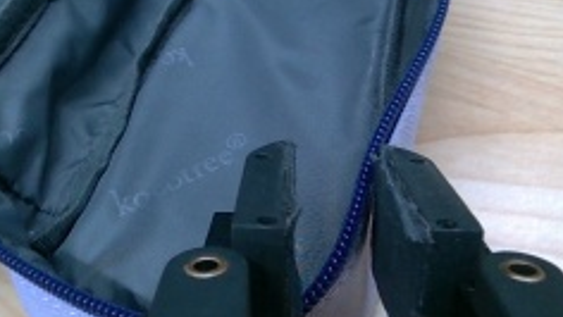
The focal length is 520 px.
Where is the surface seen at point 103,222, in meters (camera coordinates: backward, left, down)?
(-0.155, 0.053, 0.019)

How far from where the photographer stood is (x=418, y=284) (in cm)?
7.6

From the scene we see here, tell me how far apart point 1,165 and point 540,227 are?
162 mm

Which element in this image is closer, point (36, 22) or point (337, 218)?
point (337, 218)

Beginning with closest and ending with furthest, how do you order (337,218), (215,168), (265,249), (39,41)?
(265,249)
(337,218)
(215,168)
(39,41)

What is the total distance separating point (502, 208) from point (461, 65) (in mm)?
61

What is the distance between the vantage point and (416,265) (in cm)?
7.7

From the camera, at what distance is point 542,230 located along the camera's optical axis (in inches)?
5.38

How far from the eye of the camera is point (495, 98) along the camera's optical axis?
169mm

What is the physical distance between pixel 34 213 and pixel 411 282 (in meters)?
0.13

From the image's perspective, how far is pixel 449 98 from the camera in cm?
17.2

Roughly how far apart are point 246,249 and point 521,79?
13.6 cm

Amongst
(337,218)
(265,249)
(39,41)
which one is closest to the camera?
(265,249)

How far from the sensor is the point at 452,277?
75mm

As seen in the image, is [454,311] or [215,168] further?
[215,168]

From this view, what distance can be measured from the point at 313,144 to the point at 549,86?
0.275 ft

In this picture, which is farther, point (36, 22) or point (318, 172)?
point (36, 22)

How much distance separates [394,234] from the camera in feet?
0.29

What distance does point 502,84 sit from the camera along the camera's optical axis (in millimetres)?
173

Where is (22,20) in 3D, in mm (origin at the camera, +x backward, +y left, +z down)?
(-189, 93, -50)

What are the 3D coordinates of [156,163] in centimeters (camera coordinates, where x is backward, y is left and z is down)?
(-16.7, 4.0, 0.2)

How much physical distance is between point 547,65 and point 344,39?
0.07m

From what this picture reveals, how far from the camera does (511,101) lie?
16.7cm
